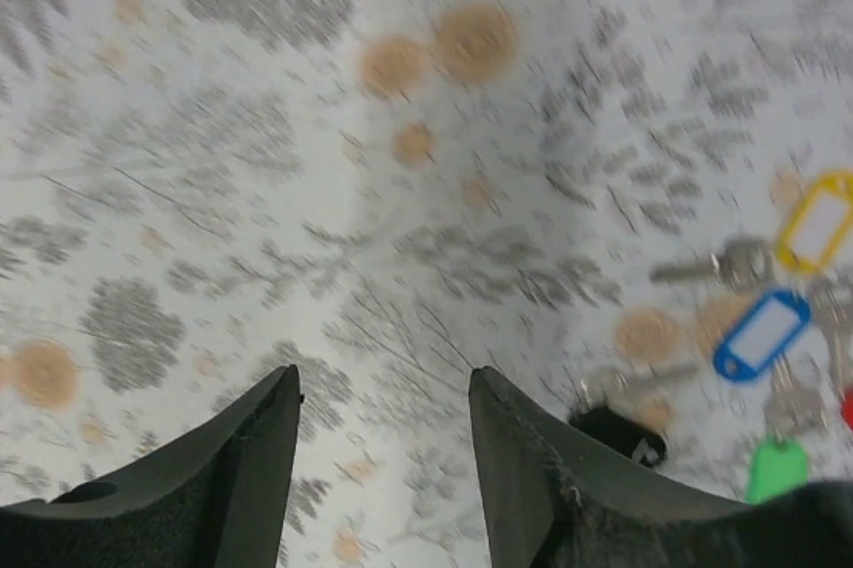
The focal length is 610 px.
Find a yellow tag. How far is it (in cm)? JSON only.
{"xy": [824, 218], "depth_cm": 27.0}
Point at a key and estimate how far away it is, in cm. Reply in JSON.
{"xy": [744, 265], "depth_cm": 27.7}
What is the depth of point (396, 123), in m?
0.296
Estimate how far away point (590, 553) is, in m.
0.063
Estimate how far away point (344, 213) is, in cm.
30.3
